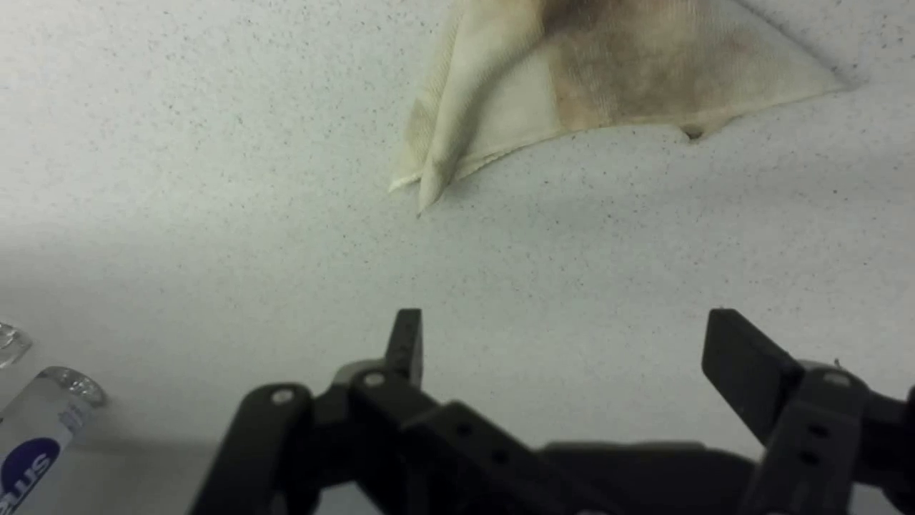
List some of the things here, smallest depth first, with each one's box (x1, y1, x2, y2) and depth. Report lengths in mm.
- stained beige cloth: [391, 0, 841, 210], 289 mm
- clear plastic bottle: [0, 366, 106, 515], 524 mm

